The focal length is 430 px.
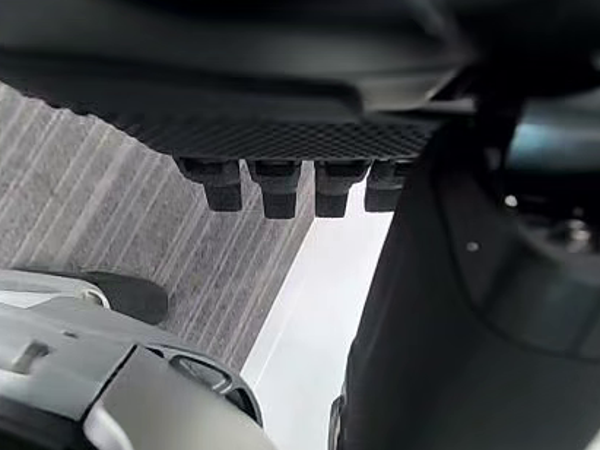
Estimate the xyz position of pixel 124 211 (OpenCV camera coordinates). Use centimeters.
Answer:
(-24.2, -1.8, 60.9)

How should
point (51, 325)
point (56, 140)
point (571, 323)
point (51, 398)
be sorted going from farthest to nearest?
point (56, 140)
point (51, 325)
point (51, 398)
point (571, 323)

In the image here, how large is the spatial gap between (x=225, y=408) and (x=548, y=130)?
0.249 ft

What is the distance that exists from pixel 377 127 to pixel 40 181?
2.022ft

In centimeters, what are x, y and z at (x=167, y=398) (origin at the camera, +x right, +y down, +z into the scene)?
(-2.5, 3.2, 7.9)

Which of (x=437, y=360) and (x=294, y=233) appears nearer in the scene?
(x=437, y=360)

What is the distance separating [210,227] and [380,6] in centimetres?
62.1

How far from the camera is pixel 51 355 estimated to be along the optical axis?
0.08 meters

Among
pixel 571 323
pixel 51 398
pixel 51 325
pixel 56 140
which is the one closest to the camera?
pixel 571 323

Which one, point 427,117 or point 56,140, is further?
point 56,140

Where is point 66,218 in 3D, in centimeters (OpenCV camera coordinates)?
(-30.8, -0.8, 58.2)

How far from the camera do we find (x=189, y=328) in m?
0.63

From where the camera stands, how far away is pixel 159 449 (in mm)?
68

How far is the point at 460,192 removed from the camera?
0.05 metres

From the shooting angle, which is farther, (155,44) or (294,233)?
(294,233)

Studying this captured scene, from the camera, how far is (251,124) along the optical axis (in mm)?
71

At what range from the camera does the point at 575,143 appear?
0.05 m

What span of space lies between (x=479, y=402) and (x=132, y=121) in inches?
2.67

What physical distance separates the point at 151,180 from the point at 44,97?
1.934 feet

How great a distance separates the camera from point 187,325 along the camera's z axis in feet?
2.06

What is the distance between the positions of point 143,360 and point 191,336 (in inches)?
22.58

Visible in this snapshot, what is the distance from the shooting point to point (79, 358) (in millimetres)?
81

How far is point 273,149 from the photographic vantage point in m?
0.08
